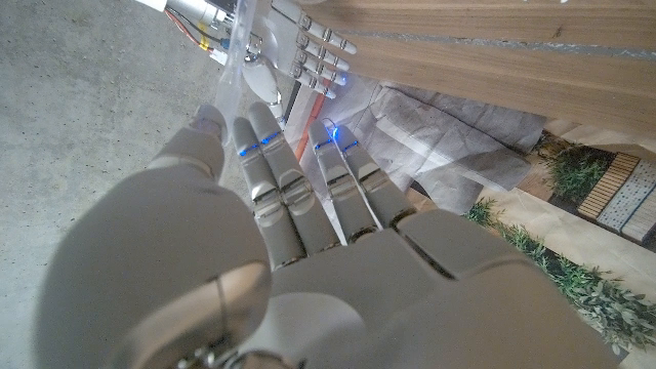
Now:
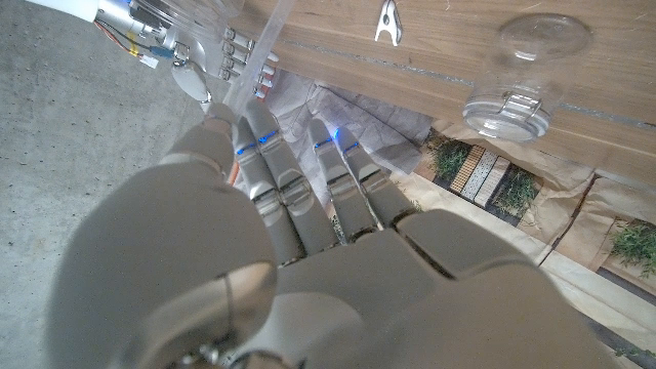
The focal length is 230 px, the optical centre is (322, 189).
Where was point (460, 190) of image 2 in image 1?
[596, 215]
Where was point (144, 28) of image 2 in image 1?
[216, 16]
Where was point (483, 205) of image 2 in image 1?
[638, 239]
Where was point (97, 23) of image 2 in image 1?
[168, 11]
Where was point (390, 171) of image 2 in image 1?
[480, 186]
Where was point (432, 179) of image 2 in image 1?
[547, 199]
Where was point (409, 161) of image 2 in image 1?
[510, 173]
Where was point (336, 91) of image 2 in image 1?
[407, 91]
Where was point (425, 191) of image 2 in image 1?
[536, 213]
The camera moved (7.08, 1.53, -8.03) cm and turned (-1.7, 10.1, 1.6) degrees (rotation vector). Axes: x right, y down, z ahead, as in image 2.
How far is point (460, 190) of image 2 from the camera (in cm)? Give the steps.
Match in image 1: (596, 215)
Lens distortion: small
With the camera's turn undone = (596, 215) rotated by (1.7, -10.1, -1.6) degrees = (514, 199)
Shift in x = 514 - 460 = 54 px
Pixels from centre = 514 - 322 = 192 px
Depth = (focal length * move right - pixels from centre * move ahead) / shift = (230 * 7.08 - 192 * (-8.03)) / 54 = (1628.4 - (-1541.76)) / 54 = 3170.16 / 54 = 58.7 cm
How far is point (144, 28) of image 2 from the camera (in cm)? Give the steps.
Match in image 1: (216, 16)
Lens distortion: small, but non-square pixels can throw off triangulation
Depth by eye ≈ 30.9 cm
